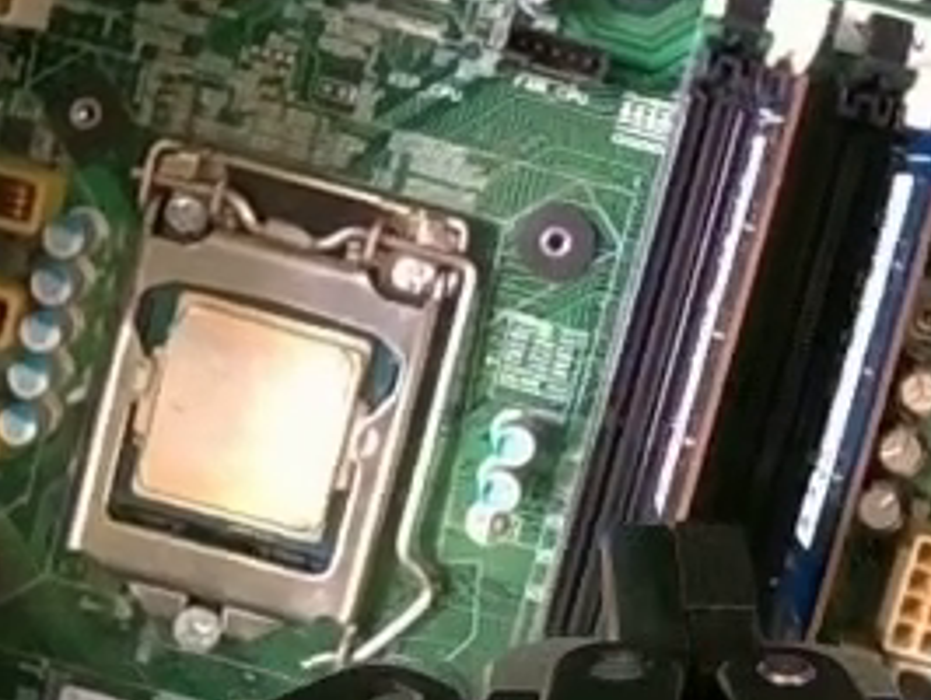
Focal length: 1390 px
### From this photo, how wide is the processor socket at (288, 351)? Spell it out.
five centimetres

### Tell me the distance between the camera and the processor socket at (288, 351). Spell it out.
twenty-one centimetres

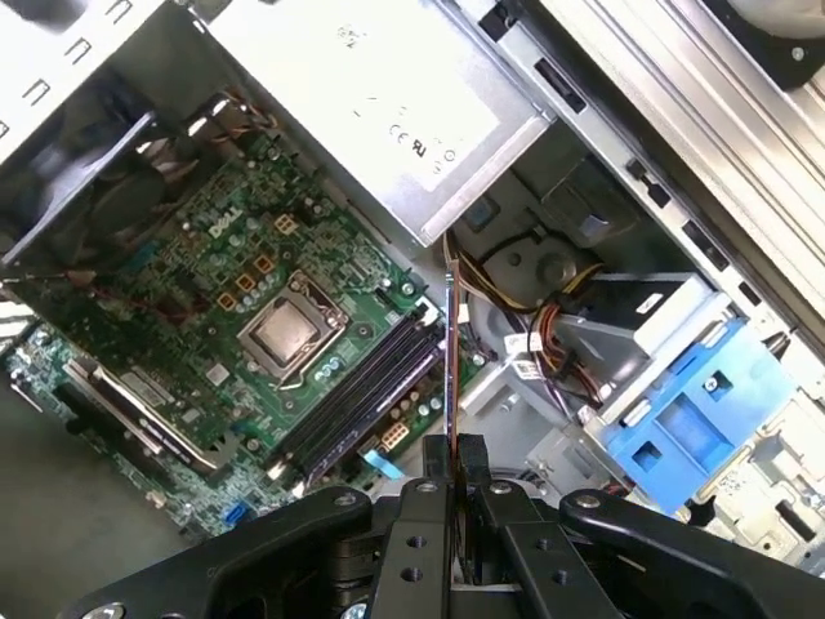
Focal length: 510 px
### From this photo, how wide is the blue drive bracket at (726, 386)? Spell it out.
four centimetres

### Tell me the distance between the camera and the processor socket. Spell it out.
thirty-six centimetres

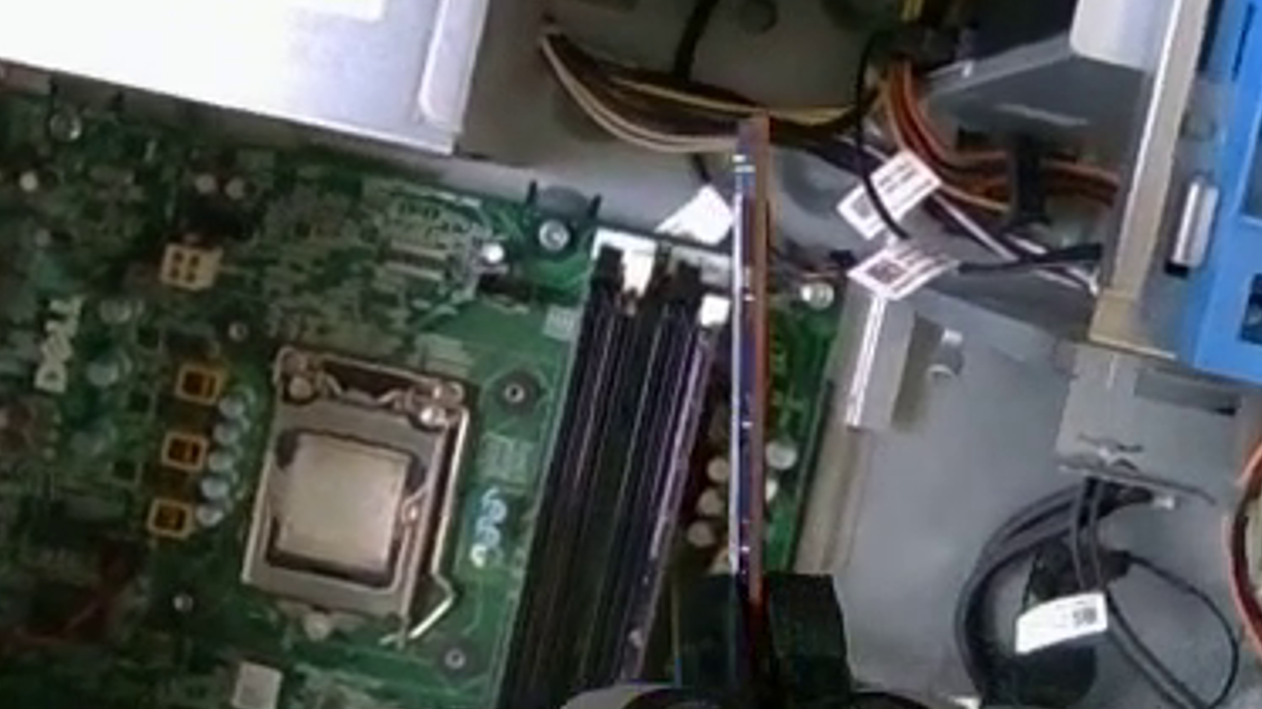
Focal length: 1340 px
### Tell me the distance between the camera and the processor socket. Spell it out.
thirty-five centimetres

